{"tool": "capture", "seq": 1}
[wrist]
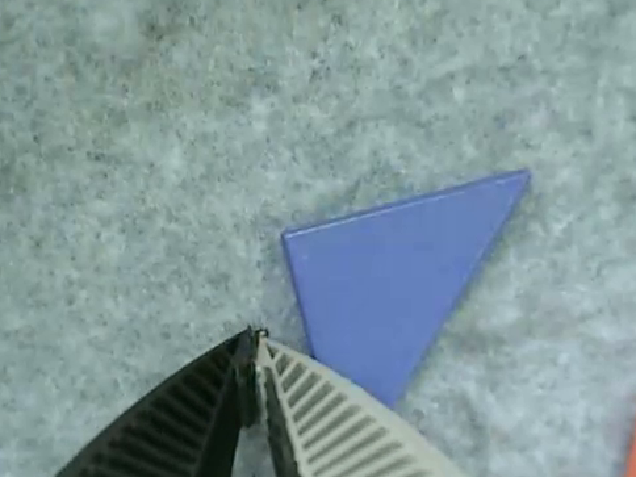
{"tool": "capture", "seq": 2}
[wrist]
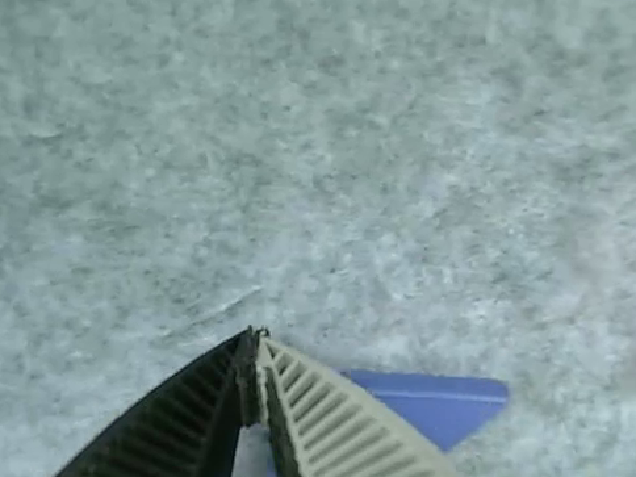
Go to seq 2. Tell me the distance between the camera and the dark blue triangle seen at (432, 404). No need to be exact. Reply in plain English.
I'd estimate 5 in.
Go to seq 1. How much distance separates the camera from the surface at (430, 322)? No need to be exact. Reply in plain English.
Maybe 4 in.
